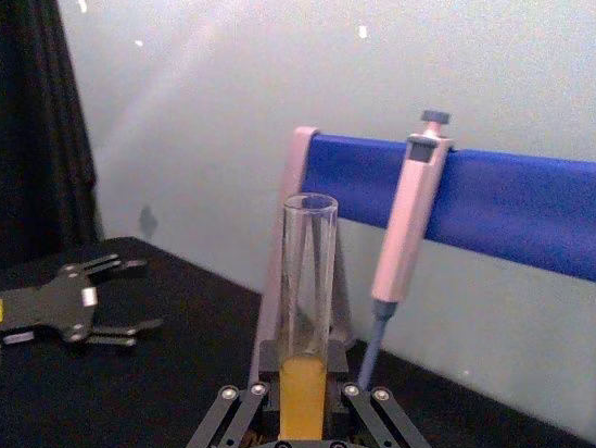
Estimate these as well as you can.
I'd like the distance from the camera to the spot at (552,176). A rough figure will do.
26 cm
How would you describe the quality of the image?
Grainy and slightly soft.
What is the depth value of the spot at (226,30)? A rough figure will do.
57 cm
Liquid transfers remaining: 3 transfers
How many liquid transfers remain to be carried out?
There are 3 transfers remaining.
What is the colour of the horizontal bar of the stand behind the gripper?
The horizontal bar is blue.
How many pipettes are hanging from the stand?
There is one pipette hanging from the stand.
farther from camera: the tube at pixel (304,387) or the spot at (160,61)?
the spot at (160,61)
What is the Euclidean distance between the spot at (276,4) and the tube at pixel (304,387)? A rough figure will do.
48 cm
